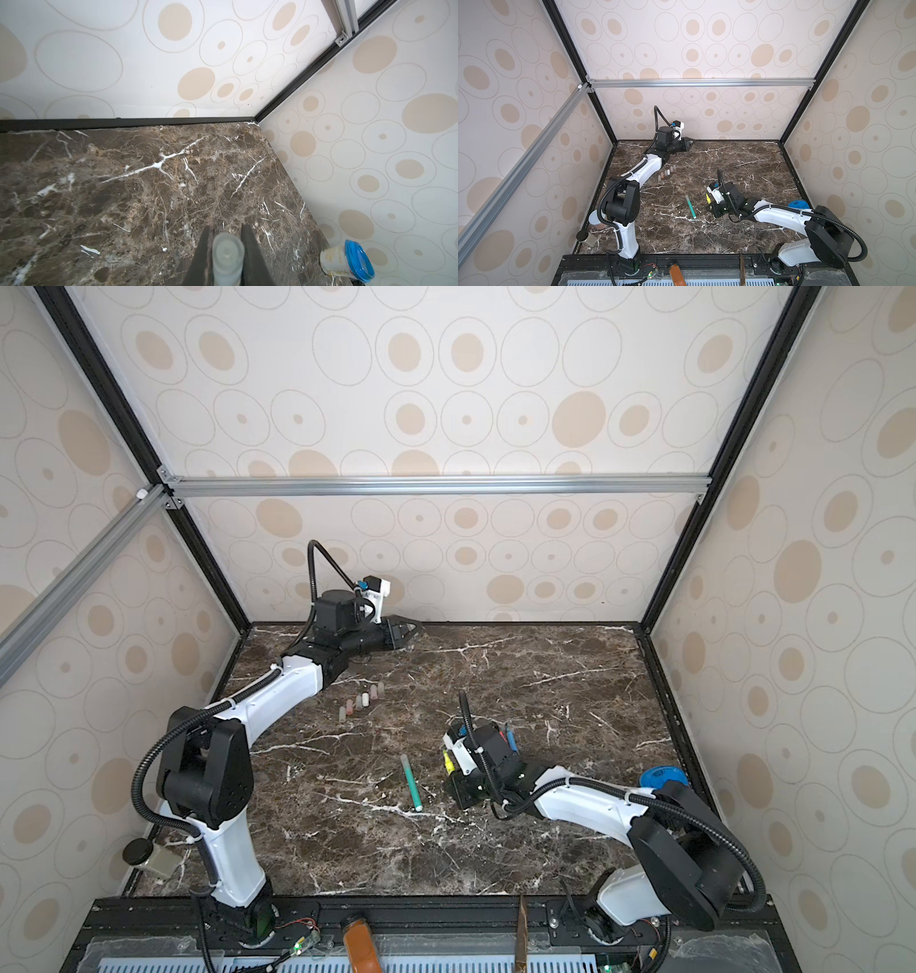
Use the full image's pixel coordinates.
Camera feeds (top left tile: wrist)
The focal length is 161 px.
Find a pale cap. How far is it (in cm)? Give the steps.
Pixel: (228, 257)
Edges: (212, 253), (243, 253)
Size in pixels = 243 - 212 = 31 px
Actual size ~ 1.4 cm
Depth = focal length * actual size / size in pixels = 161 * 1.4 / 31 = 7.3 cm
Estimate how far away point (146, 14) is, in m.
0.240
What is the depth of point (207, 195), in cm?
38.2
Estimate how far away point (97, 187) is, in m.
0.263
